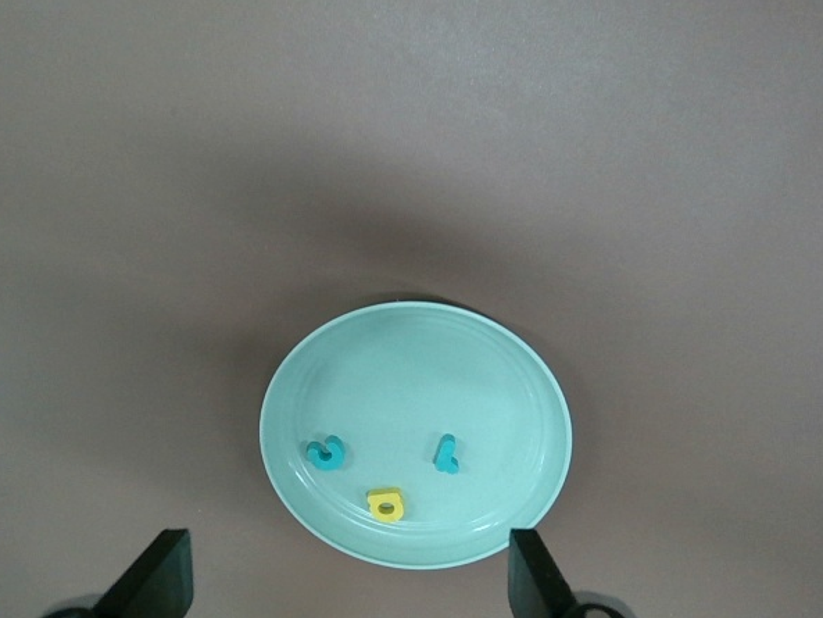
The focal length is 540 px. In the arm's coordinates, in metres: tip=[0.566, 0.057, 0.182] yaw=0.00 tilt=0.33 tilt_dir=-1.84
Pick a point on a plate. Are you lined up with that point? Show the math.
Plate: pixel (411, 386)
Spot straight below the gripper: (394, 321)
Offset right in the image ≈ 0.010 m
Offset up in the image ≈ -0.048 m
Image right, in the arm's axes = (cos(yaw), sin(yaw)) = (cos(0.00), sin(0.00)) = (1.000, 0.000)
Image up, in the arm's axes = (-sin(yaw), cos(yaw)) = (0.000, 1.000)
Move = offset right × image right + offset up × image up = 0.010 × (1.000, 0.000) + (-0.048) × (0.000, 1.000) = (0.010, -0.048) m
Goal = tip + move = (0.566, 0.057) + (0.010, -0.048) = (0.576, 0.009) m
Distance to move = √(0.010² + (-0.048)²) = 0.049 m
Lined up (within 0.02 m)? 0.049 ≥ 0.02, so no
